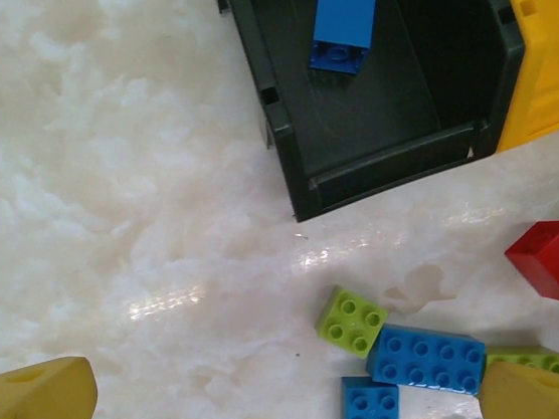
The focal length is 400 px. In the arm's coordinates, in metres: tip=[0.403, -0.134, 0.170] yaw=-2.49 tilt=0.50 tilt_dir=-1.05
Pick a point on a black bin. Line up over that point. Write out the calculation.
Black bin: pixel (393, 164)
Going straight down, the gripper lands at: (270, 301)
Offset right in the image ≈ 0.065 m
Offset up in the image ≈ 0.079 m
Image right, in the arm's axes = (cos(yaw), sin(yaw)) = (cos(-2.49), sin(-2.49)) = (-0.795, -0.606)
Image up, in the arm's axes = (-sin(yaw), cos(yaw)) = (0.606, -0.795)
Move = offset right * image right + offset up * image up = 0.065 * (-0.795, -0.606) + 0.079 * (0.606, -0.795) = (-0.004, -0.102) m
Goal = tip + move = (0.403, -0.134) + (-0.004, -0.102) = (0.399, -0.236) m
Distance to move = sqrt((-0.004)^2 + (-0.102)^2) = 0.102 m
Lined up already (within 0.02 m)? 0.102 >= 0.02, so no
